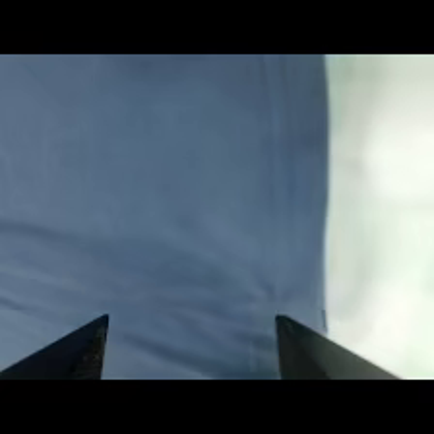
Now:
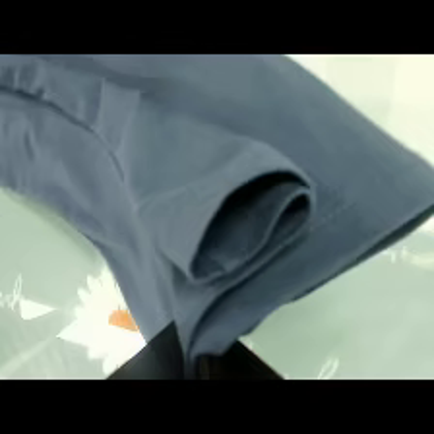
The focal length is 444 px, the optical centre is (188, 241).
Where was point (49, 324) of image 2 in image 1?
out of view
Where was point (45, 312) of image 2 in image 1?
out of view
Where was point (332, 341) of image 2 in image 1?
out of view
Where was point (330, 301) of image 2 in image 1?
out of view
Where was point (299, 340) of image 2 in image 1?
out of view
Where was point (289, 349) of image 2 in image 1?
out of view
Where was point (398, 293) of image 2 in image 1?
out of view
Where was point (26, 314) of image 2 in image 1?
out of view
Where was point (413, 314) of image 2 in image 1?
out of view
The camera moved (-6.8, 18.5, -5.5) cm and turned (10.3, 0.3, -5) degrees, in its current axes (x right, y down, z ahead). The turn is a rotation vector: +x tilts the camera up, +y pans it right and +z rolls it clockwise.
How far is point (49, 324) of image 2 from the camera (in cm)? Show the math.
Match in image 1: out of view, so can't triangulate
Depth by eye ~ 47.8 cm
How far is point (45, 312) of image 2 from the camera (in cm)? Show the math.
Match in image 1: out of view, so can't triangulate
Depth by eye ~ 47.6 cm
